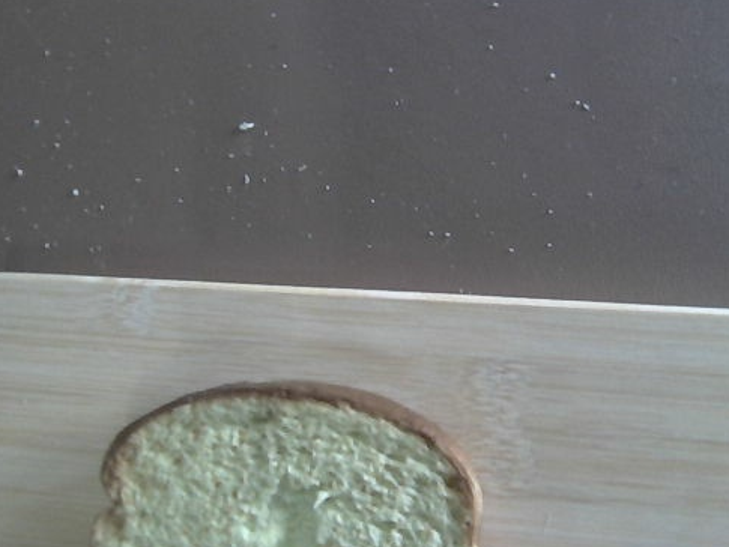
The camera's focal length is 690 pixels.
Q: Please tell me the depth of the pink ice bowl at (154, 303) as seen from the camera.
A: Not in view.
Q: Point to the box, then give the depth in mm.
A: No box in view.
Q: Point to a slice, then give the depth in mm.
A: (280, 519), 191 millimetres
